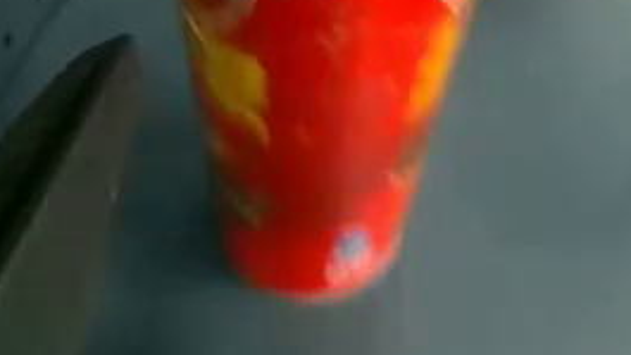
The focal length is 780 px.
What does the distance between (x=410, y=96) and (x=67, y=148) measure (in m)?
0.082

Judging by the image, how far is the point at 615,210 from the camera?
284 millimetres

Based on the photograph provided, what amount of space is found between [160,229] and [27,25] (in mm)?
102

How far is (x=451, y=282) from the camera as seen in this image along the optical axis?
274 mm

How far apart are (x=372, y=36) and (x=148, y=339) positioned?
0.534 feet

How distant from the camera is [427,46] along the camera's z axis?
0.150m

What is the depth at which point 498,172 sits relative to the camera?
293mm

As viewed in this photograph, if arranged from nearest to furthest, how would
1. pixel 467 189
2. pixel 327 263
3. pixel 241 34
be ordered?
pixel 241 34
pixel 327 263
pixel 467 189

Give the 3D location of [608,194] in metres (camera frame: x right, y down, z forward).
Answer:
(0.110, 0.007, 0.288)

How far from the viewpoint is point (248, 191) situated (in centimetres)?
20.4

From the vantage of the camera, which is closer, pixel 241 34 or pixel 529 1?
pixel 241 34

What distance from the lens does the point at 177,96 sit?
312 mm

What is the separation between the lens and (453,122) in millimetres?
304

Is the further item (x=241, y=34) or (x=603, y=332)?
(x=603, y=332)

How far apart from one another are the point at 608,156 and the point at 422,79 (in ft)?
0.528

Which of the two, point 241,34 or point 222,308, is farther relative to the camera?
point 222,308

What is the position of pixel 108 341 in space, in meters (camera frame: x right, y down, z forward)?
(-0.066, 0.053, 0.268)

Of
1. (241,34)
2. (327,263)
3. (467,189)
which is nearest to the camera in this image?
(241,34)

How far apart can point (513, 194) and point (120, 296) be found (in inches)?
5.63

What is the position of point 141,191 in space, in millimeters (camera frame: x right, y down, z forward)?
(-62, 5, 293)

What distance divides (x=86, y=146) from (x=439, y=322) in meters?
0.184

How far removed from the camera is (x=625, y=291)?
27.0cm

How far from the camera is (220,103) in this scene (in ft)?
0.573
